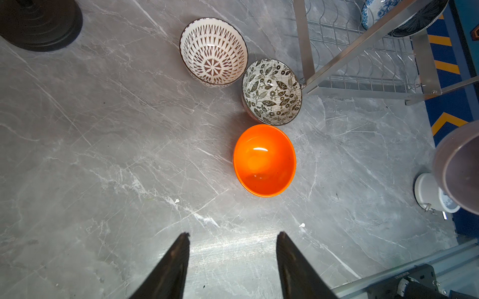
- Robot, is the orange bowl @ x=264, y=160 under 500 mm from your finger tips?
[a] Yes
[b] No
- a
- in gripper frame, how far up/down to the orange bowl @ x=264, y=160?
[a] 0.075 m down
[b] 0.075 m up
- a
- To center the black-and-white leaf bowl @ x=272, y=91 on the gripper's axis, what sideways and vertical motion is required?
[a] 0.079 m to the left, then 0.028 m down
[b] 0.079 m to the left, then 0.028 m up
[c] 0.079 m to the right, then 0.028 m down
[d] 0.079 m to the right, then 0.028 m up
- d
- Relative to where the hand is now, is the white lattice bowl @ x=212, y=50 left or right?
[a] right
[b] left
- b
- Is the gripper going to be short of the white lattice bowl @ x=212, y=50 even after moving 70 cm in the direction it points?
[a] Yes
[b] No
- b
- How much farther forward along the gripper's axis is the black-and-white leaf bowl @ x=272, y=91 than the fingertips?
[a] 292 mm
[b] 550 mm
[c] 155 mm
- a
